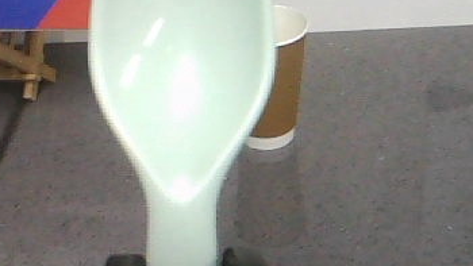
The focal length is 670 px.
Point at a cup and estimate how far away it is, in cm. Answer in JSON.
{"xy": [277, 124], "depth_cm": 67.7}
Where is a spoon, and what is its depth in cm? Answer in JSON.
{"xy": [181, 26], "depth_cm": 13.7}
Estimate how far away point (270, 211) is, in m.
0.620
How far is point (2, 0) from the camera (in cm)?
66.6
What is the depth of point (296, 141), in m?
0.703
